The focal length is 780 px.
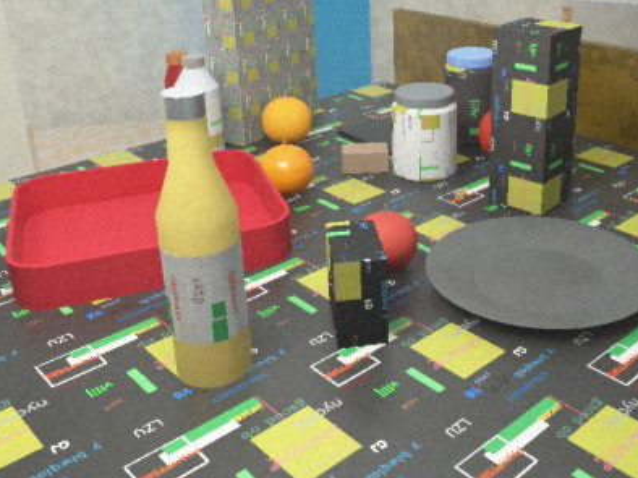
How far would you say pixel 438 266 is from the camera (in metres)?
0.751

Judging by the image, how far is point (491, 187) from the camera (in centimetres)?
90.0

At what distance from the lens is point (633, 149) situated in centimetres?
104.3

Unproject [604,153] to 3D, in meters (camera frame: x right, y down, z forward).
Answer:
(0.396, -0.118, 1.038)

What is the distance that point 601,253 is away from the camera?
765 mm

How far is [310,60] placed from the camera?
48.13 inches

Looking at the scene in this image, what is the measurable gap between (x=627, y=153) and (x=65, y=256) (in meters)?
0.723

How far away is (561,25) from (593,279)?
28.6cm

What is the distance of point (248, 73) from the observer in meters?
1.102

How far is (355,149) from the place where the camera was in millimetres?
1015

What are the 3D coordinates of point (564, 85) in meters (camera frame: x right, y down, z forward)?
(0.269, -0.168, 0.820)

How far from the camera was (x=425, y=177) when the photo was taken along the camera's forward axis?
3.172 feet

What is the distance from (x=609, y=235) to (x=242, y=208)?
41.9cm

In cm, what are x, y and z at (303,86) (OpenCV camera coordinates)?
(-2.4, -24.1, 122.3)

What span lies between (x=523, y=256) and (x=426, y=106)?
0.803 feet

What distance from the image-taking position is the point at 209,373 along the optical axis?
631mm
